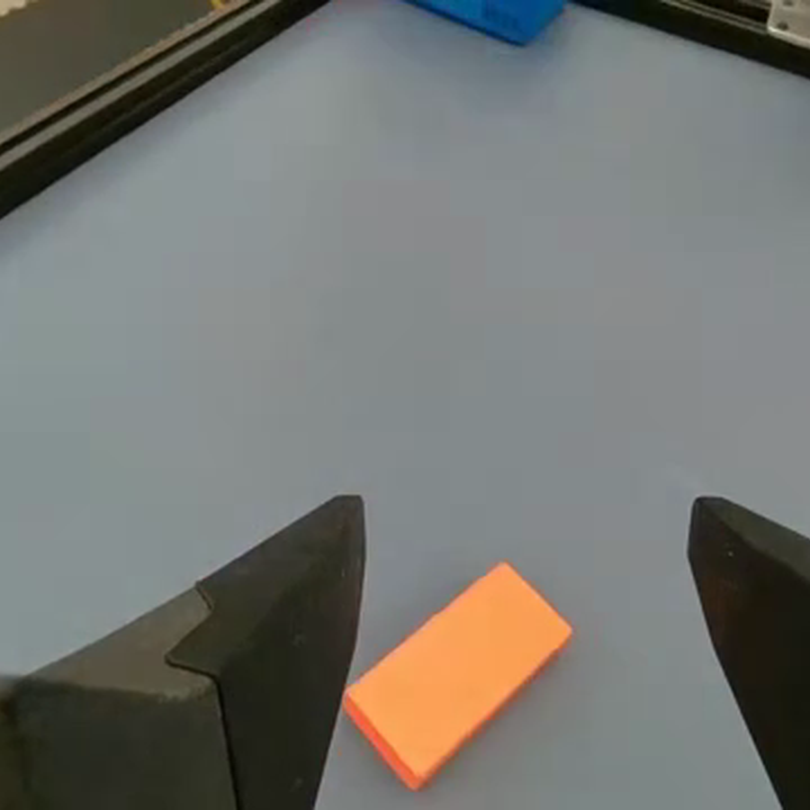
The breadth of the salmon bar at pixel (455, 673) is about 3.1 cm.
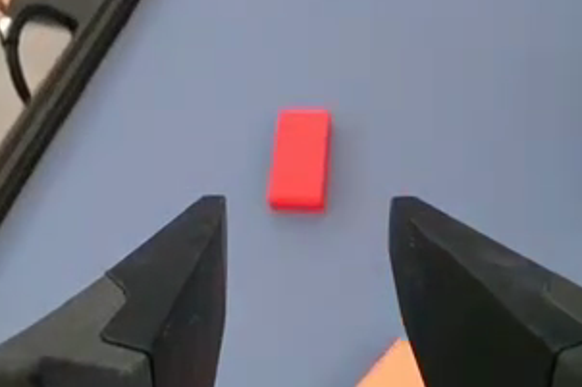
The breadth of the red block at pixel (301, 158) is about 3.2 cm.
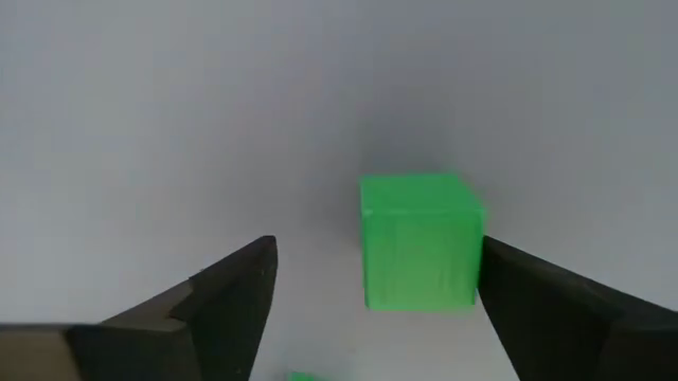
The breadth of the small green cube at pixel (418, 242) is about 3.1 cm.
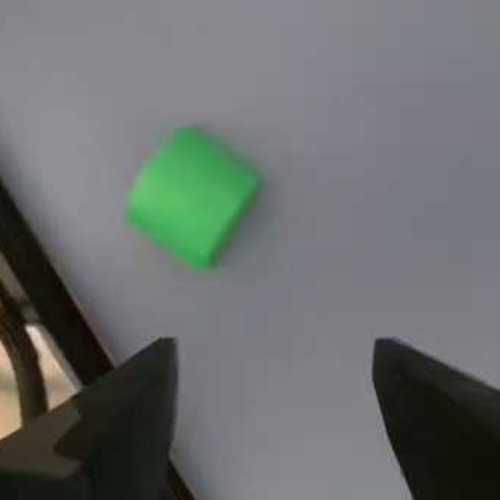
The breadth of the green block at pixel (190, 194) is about 3.6 cm.
